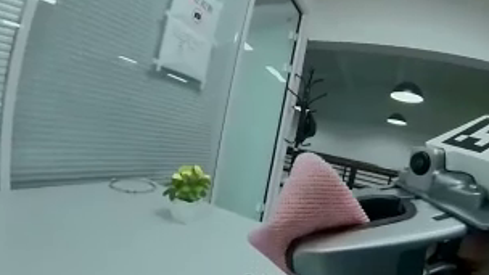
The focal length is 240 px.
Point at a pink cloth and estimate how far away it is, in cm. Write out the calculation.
Pixel: (317, 201)
Edges: (267, 254), (341, 180)
Size in pixels = √((341 − 267)² + (254 − 180)²) = 105 px
Actual size ≈ 5.7 cm
Distance = focal length × actual size / size in pixels = 240 × 5.7 / 105 = 13.0 cm
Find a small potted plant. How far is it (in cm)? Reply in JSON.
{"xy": [189, 185], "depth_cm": 61.4}
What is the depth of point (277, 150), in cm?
227.9
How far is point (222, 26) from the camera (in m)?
1.17
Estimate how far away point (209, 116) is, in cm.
128.2
